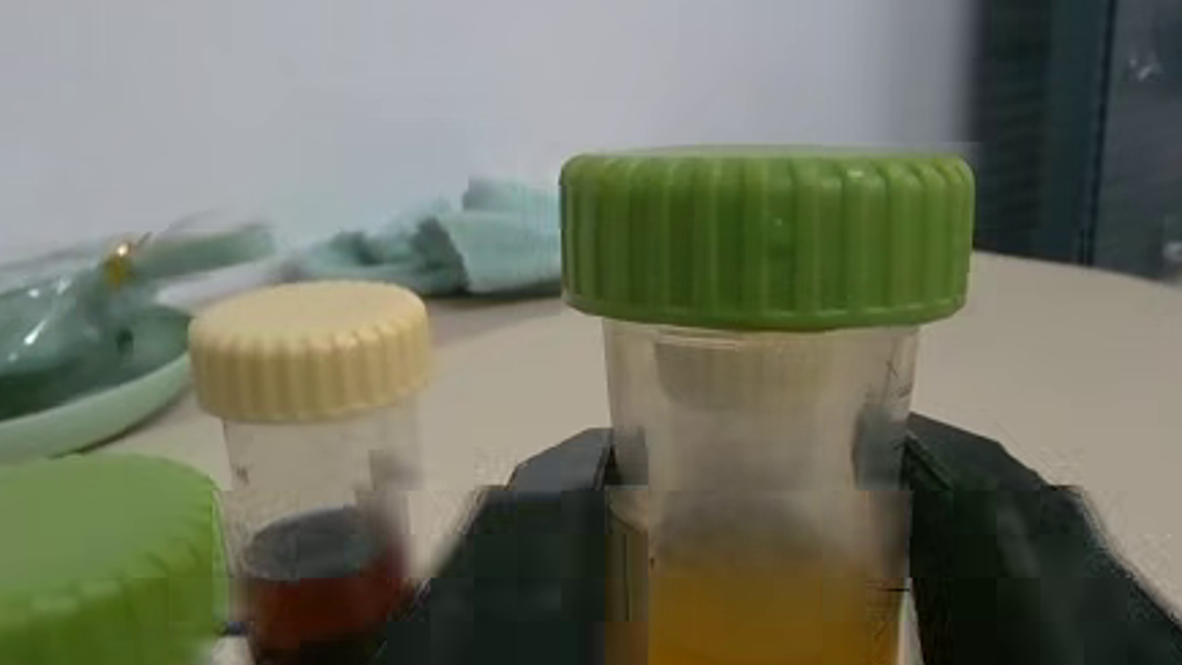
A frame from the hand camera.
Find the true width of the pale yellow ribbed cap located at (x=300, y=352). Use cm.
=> Around 3.2 centimetres.
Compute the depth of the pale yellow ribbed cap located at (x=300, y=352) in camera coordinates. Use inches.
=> Around 5.6 inches.
